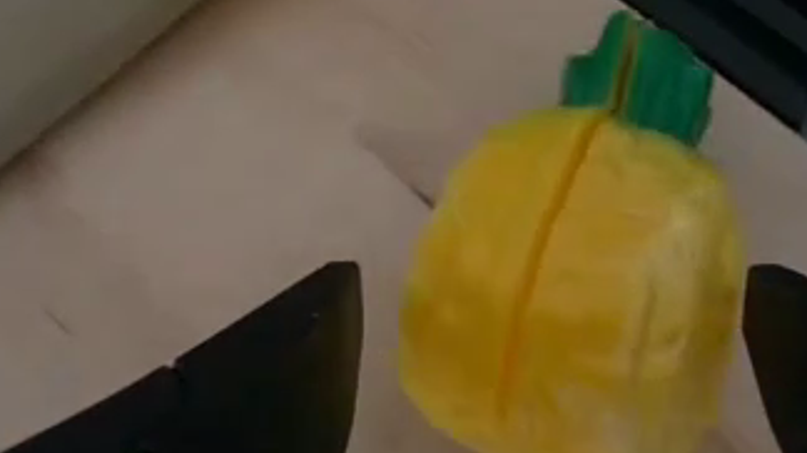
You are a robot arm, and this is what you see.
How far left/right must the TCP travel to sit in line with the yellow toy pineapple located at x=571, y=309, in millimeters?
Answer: Probably 1 mm to the right.
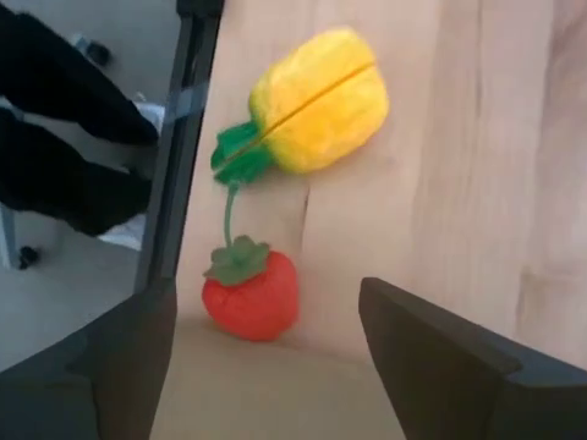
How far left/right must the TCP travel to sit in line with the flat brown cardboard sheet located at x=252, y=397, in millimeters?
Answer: Probably 3 mm to the left.
